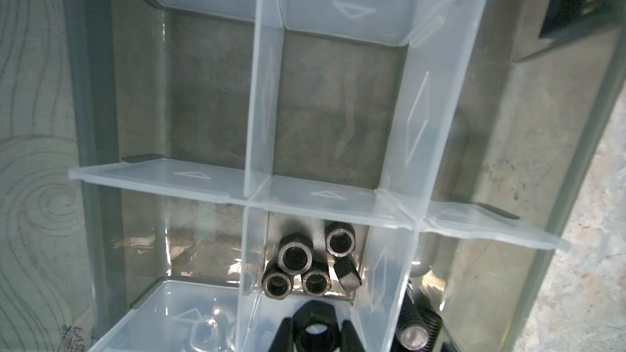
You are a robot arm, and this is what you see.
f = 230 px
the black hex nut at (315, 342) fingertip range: 0.004 m
